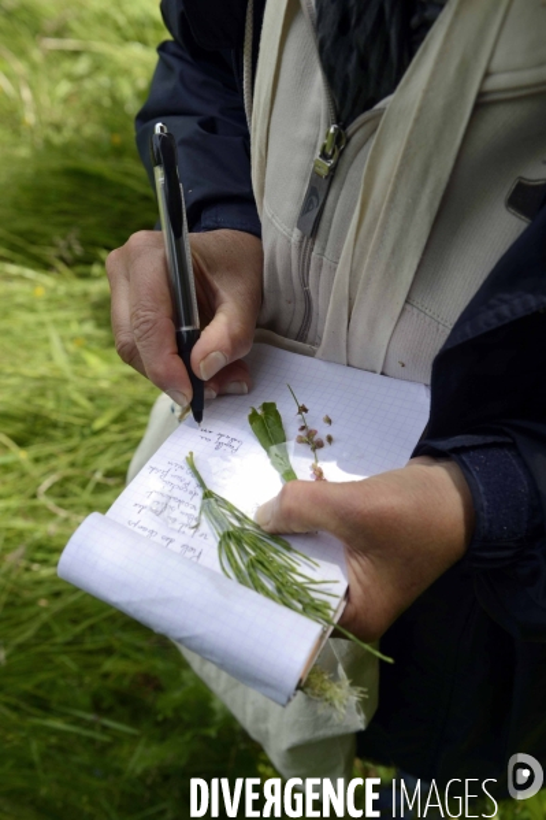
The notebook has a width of 0.158 m.
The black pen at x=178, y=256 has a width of 0.011 m.
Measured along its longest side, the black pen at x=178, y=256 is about 0.146 m.
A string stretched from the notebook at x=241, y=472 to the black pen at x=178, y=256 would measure 0.111 m.
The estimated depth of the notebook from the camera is 0.490 m.
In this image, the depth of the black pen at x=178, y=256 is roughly 0.486 m.
